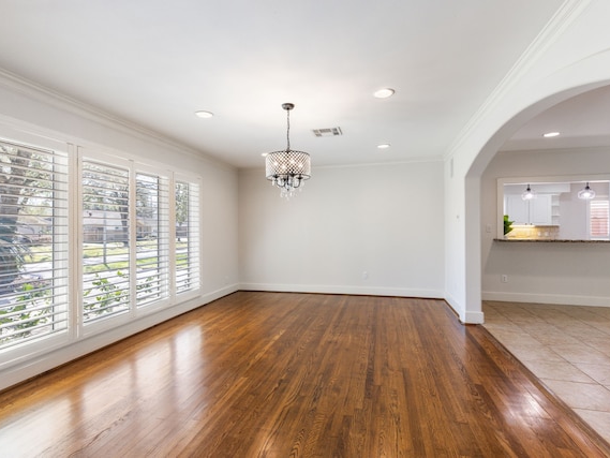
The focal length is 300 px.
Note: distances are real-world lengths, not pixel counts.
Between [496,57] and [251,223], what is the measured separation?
5138 millimetres

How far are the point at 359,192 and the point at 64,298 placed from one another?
4898mm

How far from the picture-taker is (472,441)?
1887 millimetres

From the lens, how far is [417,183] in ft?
19.1

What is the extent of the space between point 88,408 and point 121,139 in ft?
9.43

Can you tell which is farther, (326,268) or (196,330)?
(326,268)

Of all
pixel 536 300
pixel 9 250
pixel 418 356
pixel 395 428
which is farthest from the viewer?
pixel 536 300

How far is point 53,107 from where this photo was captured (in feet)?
9.45

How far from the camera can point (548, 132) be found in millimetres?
4232

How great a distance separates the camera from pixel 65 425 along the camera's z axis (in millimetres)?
2029

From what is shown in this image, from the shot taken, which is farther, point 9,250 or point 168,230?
point 168,230

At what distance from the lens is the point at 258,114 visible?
3.45 meters

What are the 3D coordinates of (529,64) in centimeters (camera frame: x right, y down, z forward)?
(172, -126, 237)

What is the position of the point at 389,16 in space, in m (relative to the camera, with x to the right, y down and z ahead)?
(0.52, -1.32, 1.89)

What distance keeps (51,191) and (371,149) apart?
4.28 m

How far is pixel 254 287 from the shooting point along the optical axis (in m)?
6.59

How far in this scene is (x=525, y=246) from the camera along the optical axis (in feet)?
17.7

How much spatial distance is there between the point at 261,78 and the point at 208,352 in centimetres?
281

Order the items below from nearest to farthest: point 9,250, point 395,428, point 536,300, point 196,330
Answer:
point 395,428
point 9,250
point 196,330
point 536,300

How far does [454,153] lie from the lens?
493 cm

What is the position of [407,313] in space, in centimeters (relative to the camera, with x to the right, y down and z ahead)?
(159, 131, 474)

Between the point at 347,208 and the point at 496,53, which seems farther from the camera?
the point at 347,208

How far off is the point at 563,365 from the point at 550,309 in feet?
8.13
